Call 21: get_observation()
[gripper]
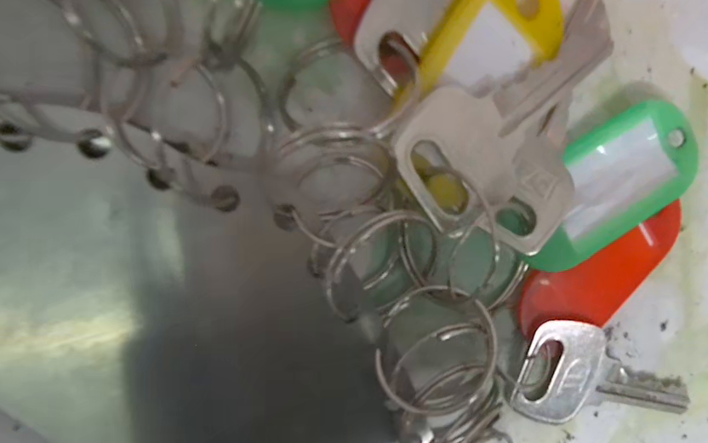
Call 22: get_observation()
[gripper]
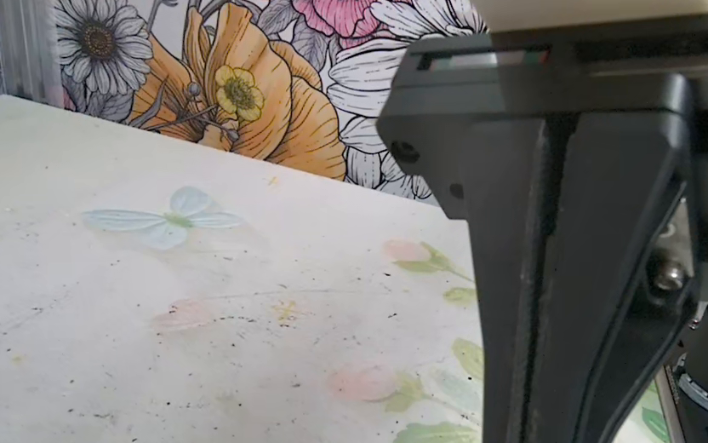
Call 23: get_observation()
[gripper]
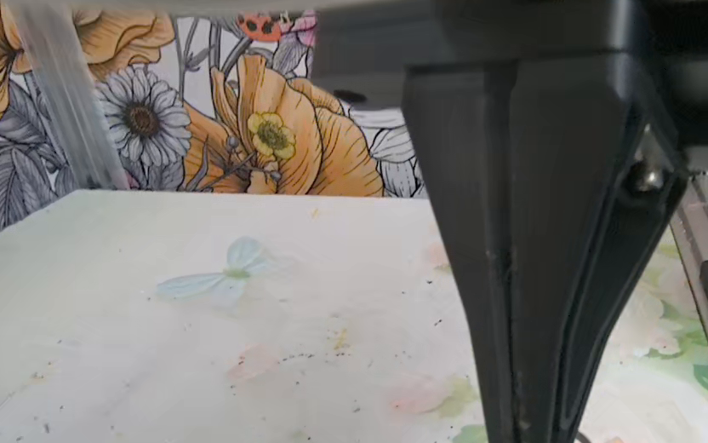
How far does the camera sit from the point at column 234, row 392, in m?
0.432
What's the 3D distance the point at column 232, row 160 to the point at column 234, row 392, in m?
0.445
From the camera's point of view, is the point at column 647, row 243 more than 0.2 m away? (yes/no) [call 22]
No.
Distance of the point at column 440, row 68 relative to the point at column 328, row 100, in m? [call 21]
0.021
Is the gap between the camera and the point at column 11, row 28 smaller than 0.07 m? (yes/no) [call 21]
No.
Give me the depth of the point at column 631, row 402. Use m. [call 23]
0.343
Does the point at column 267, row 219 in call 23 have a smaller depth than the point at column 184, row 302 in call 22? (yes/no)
No.
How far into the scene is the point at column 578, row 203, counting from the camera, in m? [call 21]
0.116
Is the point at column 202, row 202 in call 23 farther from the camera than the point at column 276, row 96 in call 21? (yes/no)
Yes.
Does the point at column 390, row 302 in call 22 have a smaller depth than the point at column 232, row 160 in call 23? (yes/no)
Yes.
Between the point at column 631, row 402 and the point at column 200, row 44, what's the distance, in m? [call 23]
0.637
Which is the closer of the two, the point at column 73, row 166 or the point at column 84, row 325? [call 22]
point at column 84, row 325
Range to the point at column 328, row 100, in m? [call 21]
0.112
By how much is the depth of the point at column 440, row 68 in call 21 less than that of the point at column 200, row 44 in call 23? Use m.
0.670
